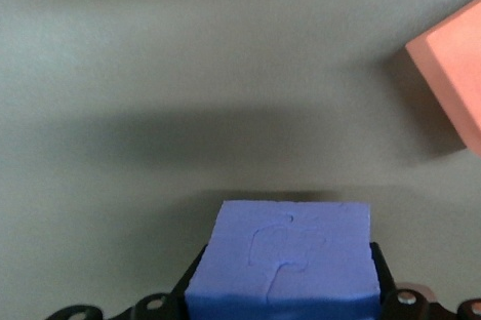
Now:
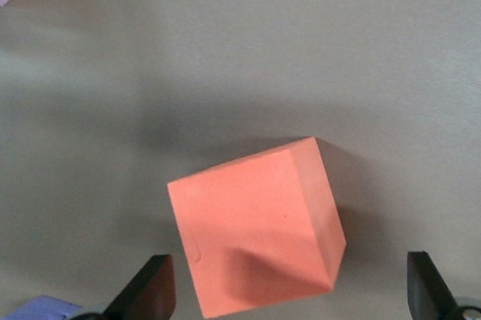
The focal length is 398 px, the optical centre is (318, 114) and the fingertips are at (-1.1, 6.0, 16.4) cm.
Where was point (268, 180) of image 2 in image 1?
out of view
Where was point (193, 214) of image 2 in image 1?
[470, 62]
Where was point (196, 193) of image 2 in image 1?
[467, 35]
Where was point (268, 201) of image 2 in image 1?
out of view
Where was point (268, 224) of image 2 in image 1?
out of view
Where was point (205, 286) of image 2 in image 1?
out of view
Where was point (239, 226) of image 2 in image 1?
out of view
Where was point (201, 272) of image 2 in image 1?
out of view
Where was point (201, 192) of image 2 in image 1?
[473, 32]
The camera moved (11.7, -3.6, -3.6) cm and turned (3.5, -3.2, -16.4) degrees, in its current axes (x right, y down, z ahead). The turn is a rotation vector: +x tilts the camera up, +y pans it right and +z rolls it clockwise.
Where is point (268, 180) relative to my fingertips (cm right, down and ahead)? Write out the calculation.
In image 1: out of view, so can't triangulate
Estimated depth ≈ 16.5 cm
Right of the camera = (x − centre x) × depth ÷ focal length = (268 − 318) × 16.5 ÷ 398 = -2.1 cm
Down from the camera = (y − centre y) × depth ÷ focal length = (180 − 114) × 16.5 ÷ 398 = 2.7 cm
Offset = (right, down, depth) − fingertips = (-2.1, 2.7, 16.5) − (-1.1, 6.0, 16.4) = (-1.0, -3.3, 0.1) cm
If I closed now, would that point be between the fingertips? no
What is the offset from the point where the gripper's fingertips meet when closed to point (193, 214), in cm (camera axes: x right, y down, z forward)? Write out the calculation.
In image 1: (470, 62)
Lens distortion: small
With the camera's turn undone = (470, 62) rotated by (-3.5, 3.2, 16.4) degrees = (501, 134)
Disparity in x = 501 − 193 = 308 px
Pixels from centre = 501 − 318 = 183 px
Depth = (focal length × move right − pixels from centre × move ahead) ÷ disparity = (398 × 11.7 − 183 × (-3.6)) ÷ 308 = (4656.6 − (-658.8)) ÷ 308 = 5315.4 ÷ 308 = 17.3 cm
Right of the camera = (x − centre x) × depth ÷ focal length = (193 − 318) × 17.3 ÷ 398 = -5.4 cm
Down from the camera = (y − centre y) × depth ÷ focal length = (214 − 114) × 17.3 ÷ 398 = 4.3 cm
Offset = (right, down, depth) − fingertips = (-5.4, 4.3, 17.3) − (-1.1, 6.0, 16.4) = (-4.3, -1.7, 0.9) cm
If I closed now, would that point be between the fingertips? maybe
